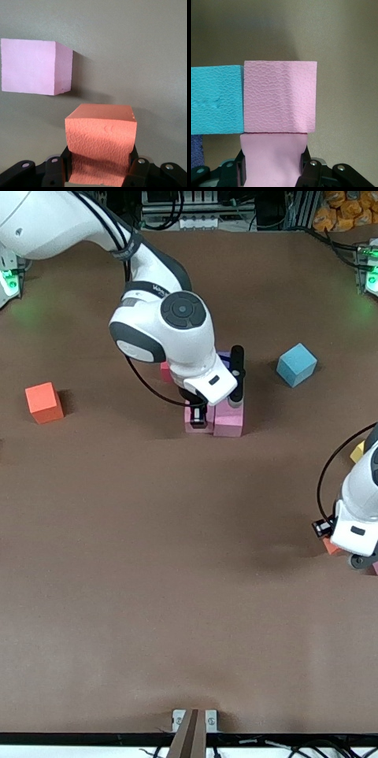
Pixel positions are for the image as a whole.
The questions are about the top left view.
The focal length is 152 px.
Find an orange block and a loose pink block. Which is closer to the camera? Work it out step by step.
Orange block: at (101, 146), depth ≈ 12.5 cm
Loose pink block: at (36, 66), depth ≈ 16.6 cm
Compare the depths: 12.5 < 16.6
Answer: orange block
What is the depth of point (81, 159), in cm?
12.8
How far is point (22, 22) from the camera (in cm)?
21.8
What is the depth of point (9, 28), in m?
0.220
